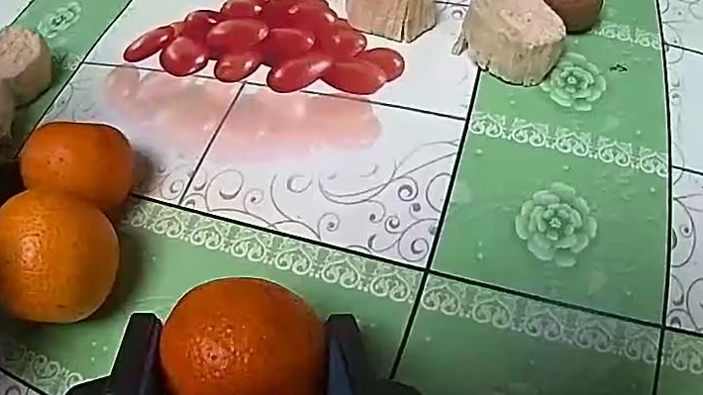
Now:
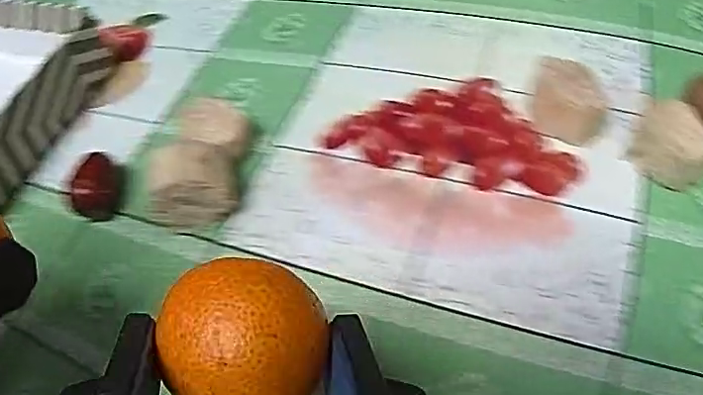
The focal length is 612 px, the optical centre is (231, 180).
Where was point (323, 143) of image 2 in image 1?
[127, 56]
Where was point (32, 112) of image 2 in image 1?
out of view
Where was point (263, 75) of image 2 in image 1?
out of view
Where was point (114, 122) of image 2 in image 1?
out of view
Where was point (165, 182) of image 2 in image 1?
out of view
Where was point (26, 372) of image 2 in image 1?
out of view
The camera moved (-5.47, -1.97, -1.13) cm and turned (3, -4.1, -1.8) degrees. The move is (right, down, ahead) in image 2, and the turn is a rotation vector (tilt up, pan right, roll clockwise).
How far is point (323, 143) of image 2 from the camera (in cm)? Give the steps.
Same point in image 1: (127, 56)
Lens distortion: small
With the camera's turn undone = (127, 56) rotated by (-3, 4.1, 1.8) degrees = (176, 88)
Disparity in x = 176 - 323 = -147 px
Pixels from centre = 176 - 231 = -55 px
Depth = (focal length × move right - pixels from centre × move ahead) / disparity = (612 × (-5.47) - (-55) × (-1.13)) / (-147) = (-3347.64 - 62.15) / (-147) = -3409.79 / (-147) = 23.2 cm
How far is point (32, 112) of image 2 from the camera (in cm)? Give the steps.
Same point in image 1: out of view, so can't triangulate
Estimated depth ≈ 26.2 cm
